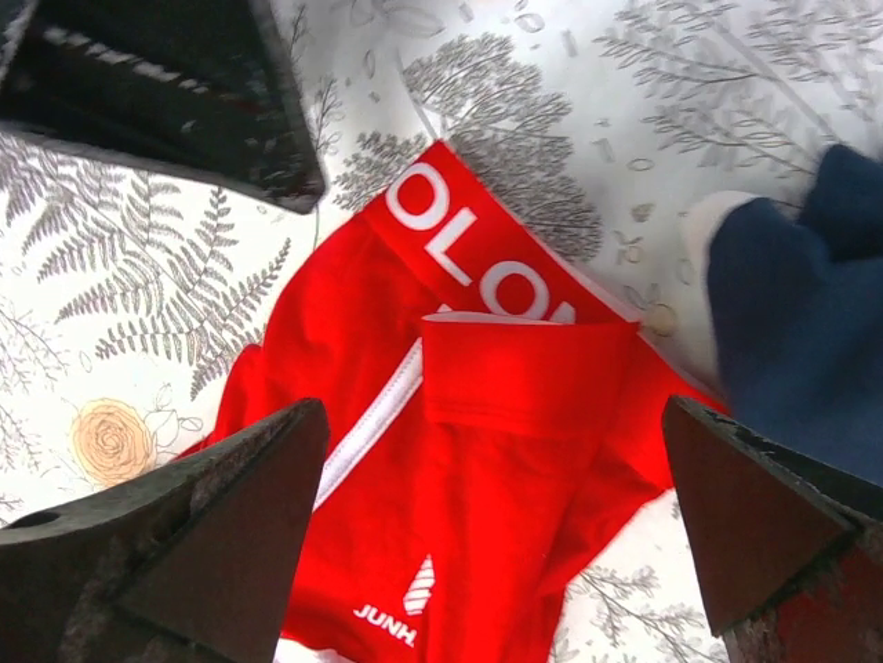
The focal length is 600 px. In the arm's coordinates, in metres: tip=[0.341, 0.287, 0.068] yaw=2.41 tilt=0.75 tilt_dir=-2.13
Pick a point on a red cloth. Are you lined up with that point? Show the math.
Red cloth: at (513, 468)
Spot straight below the gripper: (510, 385)
Error right in the picture ≈ 0.001 m
Error up in the picture ≈ -0.028 m
Picture right, in the arm's axes = (cos(yaw), sin(yaw)) = (cos(2.41), sin(2.41)) = (-0.744, 0.668)
Picture up, in the arm's axes = (-sin(yaw), cos(yaw)) = (-0.668, -0.744)
Move = error right × picture right + error up × picture up = 0.001 × (-0.744, 0.668) + (-0.028) × (-0.668, -0.744) = (0.018, 0.021) m
New position = tip + move = (0.341, 0.287) + (0.018, 0.021) = (0.359, 0.308) m
Distance to move = √(0.018² + 0.021²) = 0.028 m
Lined up (within 0.02 m)? 0.028 ≥ 0.02, so no
